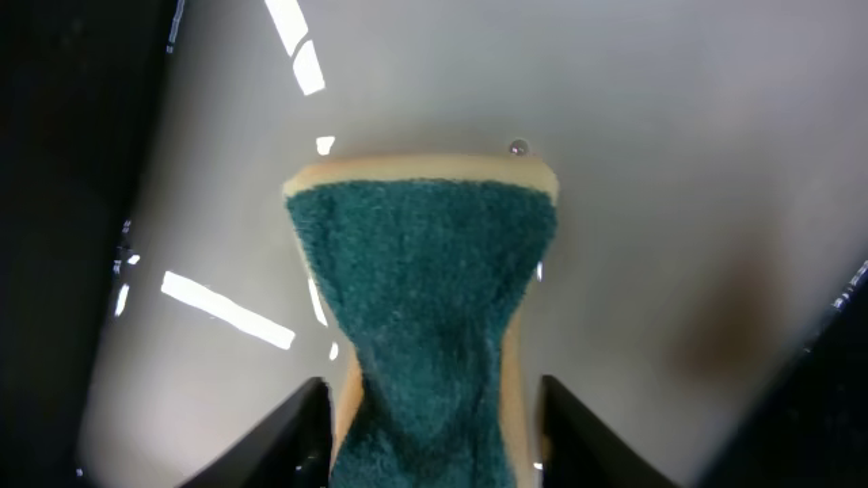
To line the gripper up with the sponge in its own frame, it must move 40 millimetres up.
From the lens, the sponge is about 79 millimetres away.
